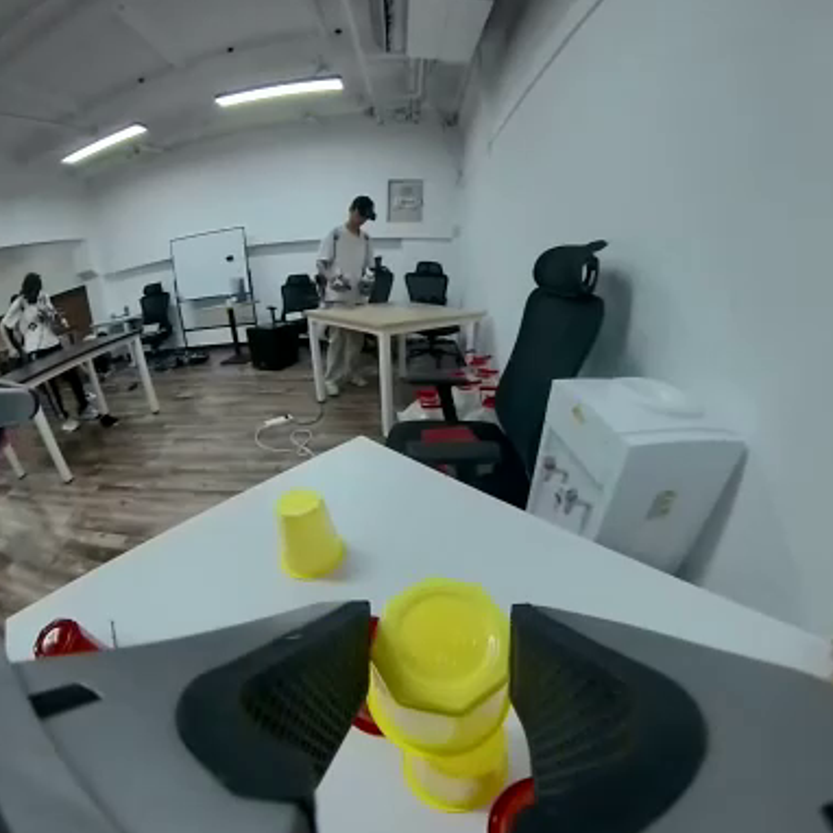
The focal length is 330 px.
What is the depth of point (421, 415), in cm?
146.2
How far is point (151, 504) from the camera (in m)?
1.458
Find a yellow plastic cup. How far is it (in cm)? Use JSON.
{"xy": [312, 550], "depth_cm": 31.1}
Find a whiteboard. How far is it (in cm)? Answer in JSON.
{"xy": [212, 258], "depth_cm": 365.7}
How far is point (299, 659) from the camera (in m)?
0.065
